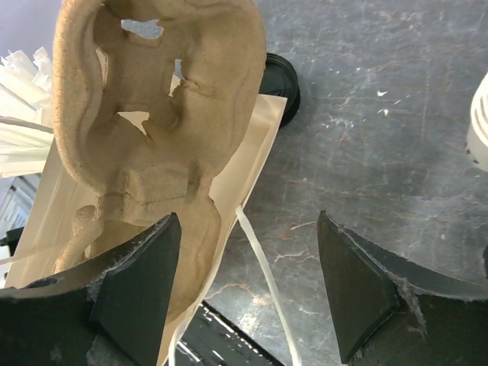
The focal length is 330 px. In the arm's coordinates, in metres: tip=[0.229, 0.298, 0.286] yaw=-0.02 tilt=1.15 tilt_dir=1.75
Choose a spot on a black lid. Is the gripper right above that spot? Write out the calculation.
Black lid: pixel (278, 85)
Going straight down, the gripper lands at: (343, 244)
Gap right in the picture ≈ -0.061 m
Gap up in the picture ≈ 0.197 m
Picture right, in the arm's axes = (cos(yaw), sin(yaw)) = (cos(-0.02), sin(-0.02)) = (1.000, -0.020)
Picture up, in the arm's axes = (-sin(yaw), cos(yaw)) = (0.020, 1.000)
Move = gap right * picture right + gap up * picture up = -0.061 * (1.000, -0.020) + 0.197 * (0.020, 1.000) = (-0.057, 0.198) m
Goal = tip + move = (0.229, 0.298) + (-0.057, 0.198) = (0.172, 0.496) m
Distance to move = sqrt((-0.057)^2 + 0.198^2) = 0.206 m
Lined up (within 0.02 m)? 0.206 >= 0.02, so no
